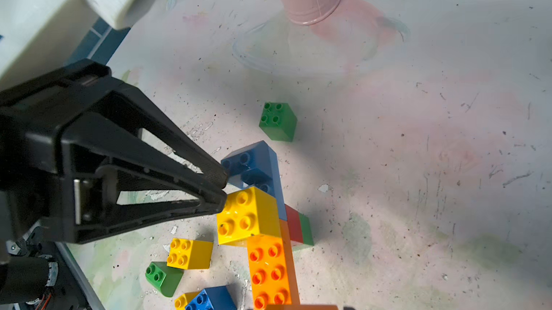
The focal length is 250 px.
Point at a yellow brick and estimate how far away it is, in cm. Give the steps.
Pixel: (245, 215)
Edges: (242, 190), (250, 236)
Span in the image = sqrt((250 - 242)^2 + (236 - 190)^2) = 47 px
Real span: about 3.0 cm
Distance = focal length * real span / span in the image = 250 * 3.0 / 47 = 16.0 cm
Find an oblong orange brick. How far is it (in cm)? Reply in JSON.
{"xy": [271, 273], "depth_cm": 17.6}
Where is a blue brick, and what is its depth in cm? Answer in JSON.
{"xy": [254, 164], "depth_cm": 19.6}
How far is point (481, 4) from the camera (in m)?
0.302
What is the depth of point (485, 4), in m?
0.301
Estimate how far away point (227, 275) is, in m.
0.308
